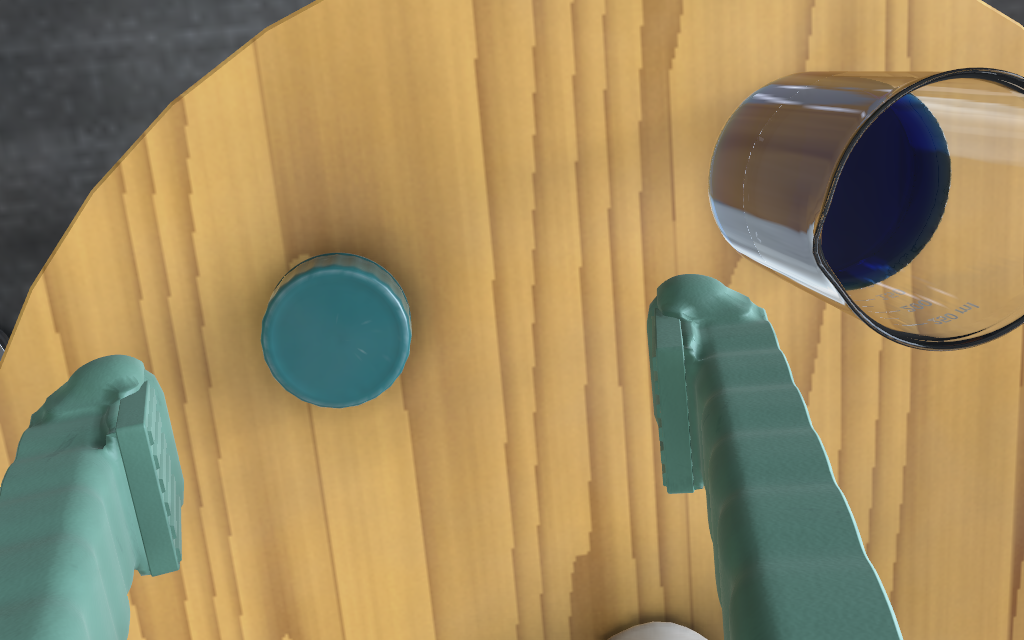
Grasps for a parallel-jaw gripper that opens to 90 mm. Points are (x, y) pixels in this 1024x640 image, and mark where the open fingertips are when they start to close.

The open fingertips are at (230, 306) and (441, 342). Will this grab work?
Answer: Yes

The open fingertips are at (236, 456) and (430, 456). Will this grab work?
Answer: No

